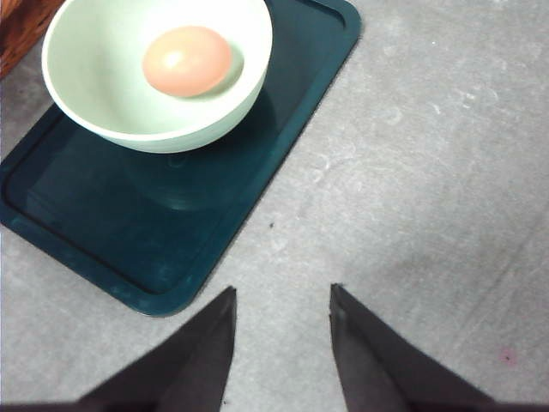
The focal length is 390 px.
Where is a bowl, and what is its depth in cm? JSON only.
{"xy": [95, 95], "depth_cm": 25.3}
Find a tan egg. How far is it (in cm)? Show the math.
Pixel: (186, 60)
Opposite edges: (142, 61), (231, 61)
Apparent size = 231 − 142 = 89 px
Physical size ≈ 5.8 cm
Distance from the camera = focal length × physical size / apparent size = 390 × 5.8 / 89 = 25.4 cm
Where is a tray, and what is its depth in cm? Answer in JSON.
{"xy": [104, 223], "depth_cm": 25.3}
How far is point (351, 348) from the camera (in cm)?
9.6
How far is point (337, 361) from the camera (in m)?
0.111
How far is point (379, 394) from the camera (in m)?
0.078
